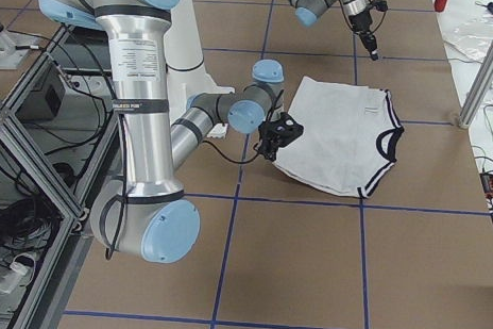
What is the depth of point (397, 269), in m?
1.113
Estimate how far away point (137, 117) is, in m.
0.638
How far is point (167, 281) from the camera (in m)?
1.089
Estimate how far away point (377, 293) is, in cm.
107.1
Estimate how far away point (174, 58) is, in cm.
123.6
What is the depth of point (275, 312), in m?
1.037
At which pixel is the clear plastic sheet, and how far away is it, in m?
(474, 34), 1.972 m
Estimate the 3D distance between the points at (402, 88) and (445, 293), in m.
0.873
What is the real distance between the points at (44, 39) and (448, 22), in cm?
199.2
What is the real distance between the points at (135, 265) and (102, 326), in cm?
18.1
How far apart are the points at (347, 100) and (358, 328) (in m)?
0.886
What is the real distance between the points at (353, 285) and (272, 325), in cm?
24.6
